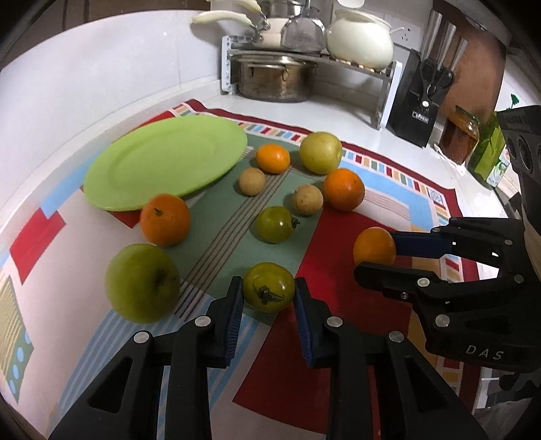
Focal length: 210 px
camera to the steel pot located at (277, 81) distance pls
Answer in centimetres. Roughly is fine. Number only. 37
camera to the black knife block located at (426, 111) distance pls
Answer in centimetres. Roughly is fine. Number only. 30
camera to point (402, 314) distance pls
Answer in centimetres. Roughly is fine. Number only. 13
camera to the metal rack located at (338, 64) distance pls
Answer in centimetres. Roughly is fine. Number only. 30
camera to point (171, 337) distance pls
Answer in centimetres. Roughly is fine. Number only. 7
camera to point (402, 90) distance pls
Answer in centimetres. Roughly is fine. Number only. 32
